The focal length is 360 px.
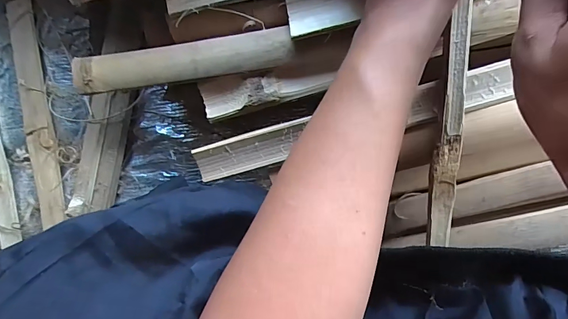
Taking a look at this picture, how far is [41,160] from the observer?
38.1 centimetres

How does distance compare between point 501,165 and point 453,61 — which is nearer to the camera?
point 453,61

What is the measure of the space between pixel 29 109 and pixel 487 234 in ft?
1.534

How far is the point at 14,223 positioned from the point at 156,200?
0.791 ft

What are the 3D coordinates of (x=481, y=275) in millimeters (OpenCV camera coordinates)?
(154, 91, 274)

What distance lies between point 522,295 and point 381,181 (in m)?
0.161

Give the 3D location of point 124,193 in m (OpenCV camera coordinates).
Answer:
(-0.168, 0.037, 0.378)

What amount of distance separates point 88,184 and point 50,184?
0.044 m

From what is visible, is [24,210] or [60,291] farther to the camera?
[24,210]

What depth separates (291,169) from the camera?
0.204 metres

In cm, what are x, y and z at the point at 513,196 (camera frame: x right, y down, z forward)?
(18.3, 3.0, 28.4)

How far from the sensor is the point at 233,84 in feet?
0.981

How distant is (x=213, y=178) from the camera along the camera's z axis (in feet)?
0.977

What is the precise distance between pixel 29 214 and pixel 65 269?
0.214 m

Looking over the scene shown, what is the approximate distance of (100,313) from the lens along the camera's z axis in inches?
8.56

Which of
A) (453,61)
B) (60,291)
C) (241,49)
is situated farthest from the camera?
(241,49)

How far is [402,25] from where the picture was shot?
0.626ft

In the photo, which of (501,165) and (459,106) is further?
(501,165)

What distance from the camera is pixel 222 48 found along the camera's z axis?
0.285 metres

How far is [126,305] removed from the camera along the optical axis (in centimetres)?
22.6

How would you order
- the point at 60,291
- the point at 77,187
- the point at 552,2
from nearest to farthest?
the point at 552,2, the point at 60,291, the point at 77,187

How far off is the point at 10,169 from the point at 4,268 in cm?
23.7

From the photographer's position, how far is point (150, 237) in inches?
9.38
